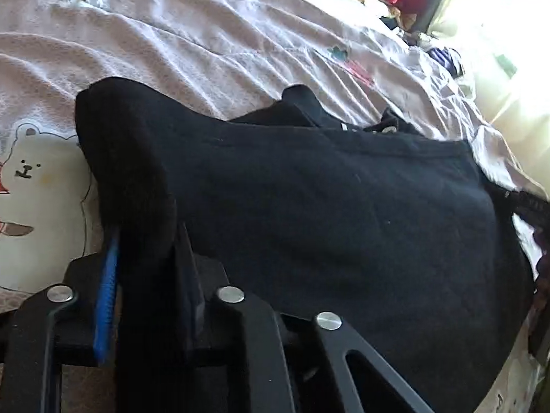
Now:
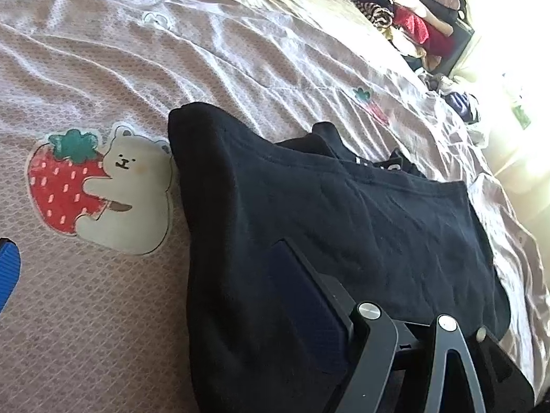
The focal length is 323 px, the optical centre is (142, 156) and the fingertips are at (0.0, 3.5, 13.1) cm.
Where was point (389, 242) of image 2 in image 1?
[398, 226]
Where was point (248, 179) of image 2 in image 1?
[185, 176]
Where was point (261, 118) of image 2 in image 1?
[215, 90]
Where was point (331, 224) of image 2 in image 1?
[312, 217]
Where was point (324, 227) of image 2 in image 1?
[301, 223]
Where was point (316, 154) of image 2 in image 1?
[289, 125]
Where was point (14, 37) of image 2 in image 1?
out of view
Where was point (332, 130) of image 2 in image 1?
[307, 94]
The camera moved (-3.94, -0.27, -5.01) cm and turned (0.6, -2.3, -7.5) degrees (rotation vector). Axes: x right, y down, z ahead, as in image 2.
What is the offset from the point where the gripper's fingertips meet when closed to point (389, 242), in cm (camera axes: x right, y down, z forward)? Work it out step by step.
Match in image 1: (398, 226)
Lens distortion: noticeable, but triangulation still works here
Without the rotation = (398, 226) rotated by (-0.6, 2.3, 7.5) degrees = (408, 267)
Shift in y = 267 − 242 = 25 px
Pixels from centre = 267 − 156 = 111 px
Depth = (focal length × move down − pixels from centre × move ahead) ÷ shift = (323 × (-0.27) − 111 × (-5.01)) ÷ 25 = (-87.21 − (-556.11)) ÷ 25 = 468.9 ÷ 25 = 18.8 cm
Right of the camera ≈ 19.0 cm
Down from the camera ≈ 6.6 cm
From the fingertips = (right, down, depth) − fingertips = (19.0, 6.6, 18.8) − (0.0, 3.5, 13.1) = (19.0, 3.1, 5.7) cm
Between the fingers? no
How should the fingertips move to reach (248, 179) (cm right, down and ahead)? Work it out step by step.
Match in image 1: (185, 176)
Lens distortion: small
Without the rotation = (185, 176) rotated by (-0.6, 2.3, 7.5) degrees = (195, 186)
Shift in x = 195 − 248 = -53 px
Pixels from centre = 195 − 142 = 53 px
Depth = (focal length × move right − pixels from centre × move ahead) ÷ shift = (323 × (-3.94) − 53 × (-5.01)) ÷ (-53) = (-1272.62 − (-265.53)) ÷ (-53) = -1007.09 ÷ (-53) = 19.0 cm
Right of the camera ≈ 6.4 cm
Down from the camera ≈ 1.4 cm
From the fingertips = (right, down, depth) − fingertips = (6.4, 1.4, 19.0) − (0.0, 3.5, 13.1) = (6.4, -2.1, 5.9) cm
Between the fingers? no
